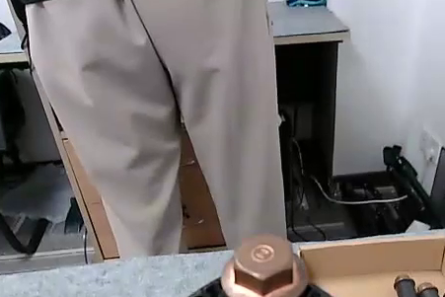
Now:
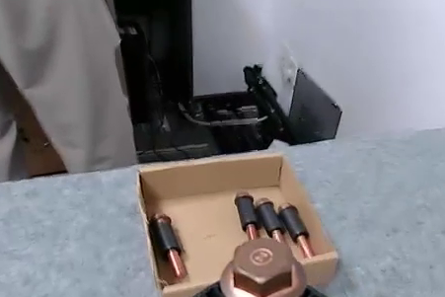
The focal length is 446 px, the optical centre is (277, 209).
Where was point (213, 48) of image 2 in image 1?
[353, 131]
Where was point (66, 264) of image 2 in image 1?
out of view
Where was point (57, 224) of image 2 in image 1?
hidden
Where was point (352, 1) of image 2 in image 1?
out of view
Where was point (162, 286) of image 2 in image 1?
out of view
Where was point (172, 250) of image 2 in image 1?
out of view
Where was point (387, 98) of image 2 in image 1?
out of view
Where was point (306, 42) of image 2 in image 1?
out of view
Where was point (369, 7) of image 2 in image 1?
out of view
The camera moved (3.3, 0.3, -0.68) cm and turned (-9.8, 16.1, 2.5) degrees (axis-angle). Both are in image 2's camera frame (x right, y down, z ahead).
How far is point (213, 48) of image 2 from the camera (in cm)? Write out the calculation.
In image 1: (353, 131)
Lens distortion: small
Corrected for the turn = (353, 131) rotated by (9.8, -16.1, -2.5) degrees = (222, 49)
Disparity in x = 222 - 213 = 9 px, too small to triangulate
Estimated depth ≈ 170.1 cm
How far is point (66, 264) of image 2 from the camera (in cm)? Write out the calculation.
In image 1: out of view, so can't triangulate
Estimated depth ≈ 42.8 cm
